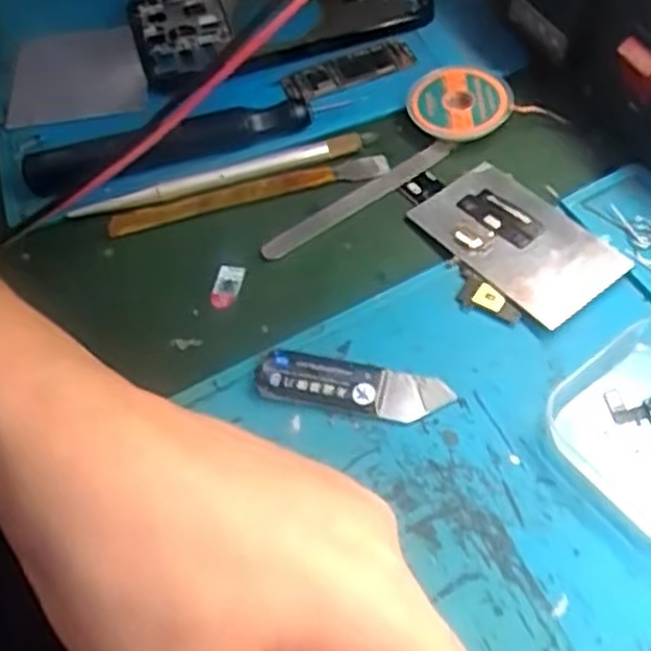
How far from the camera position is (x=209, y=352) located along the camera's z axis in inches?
12.12

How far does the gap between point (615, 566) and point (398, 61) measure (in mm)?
241

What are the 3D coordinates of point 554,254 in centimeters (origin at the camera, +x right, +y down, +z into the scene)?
(8.7, -2.7, 29.9)

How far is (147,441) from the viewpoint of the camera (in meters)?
0.196

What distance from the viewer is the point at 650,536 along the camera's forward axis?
247 mm

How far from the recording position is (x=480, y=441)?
0.272 m

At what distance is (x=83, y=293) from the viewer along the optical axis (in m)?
0.322

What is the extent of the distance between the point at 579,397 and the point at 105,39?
299 mm

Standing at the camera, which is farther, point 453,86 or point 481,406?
point 453,86

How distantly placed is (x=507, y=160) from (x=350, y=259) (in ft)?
0.269

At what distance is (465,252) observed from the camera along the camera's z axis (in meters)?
0.308

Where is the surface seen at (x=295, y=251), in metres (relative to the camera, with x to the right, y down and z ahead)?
(-0.012, -0.030, 0.325)

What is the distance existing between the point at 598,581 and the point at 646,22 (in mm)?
191

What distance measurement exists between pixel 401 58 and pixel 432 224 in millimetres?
102

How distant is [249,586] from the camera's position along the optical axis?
0.178 m

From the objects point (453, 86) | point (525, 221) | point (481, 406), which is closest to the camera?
point (481, 406)

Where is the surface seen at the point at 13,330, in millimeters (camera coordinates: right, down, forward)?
(-82, 1, 214)

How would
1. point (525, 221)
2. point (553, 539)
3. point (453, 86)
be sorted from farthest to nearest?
1. point (453, 86)
2. point (525, 221)
3. point (553, 539)

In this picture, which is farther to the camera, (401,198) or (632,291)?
(401,198)

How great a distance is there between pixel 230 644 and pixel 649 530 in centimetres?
14.0

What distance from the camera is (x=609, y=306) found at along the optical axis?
287 millimetres

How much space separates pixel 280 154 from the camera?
34.7 centimetres

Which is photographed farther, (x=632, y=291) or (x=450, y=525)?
(x=632, y=291)
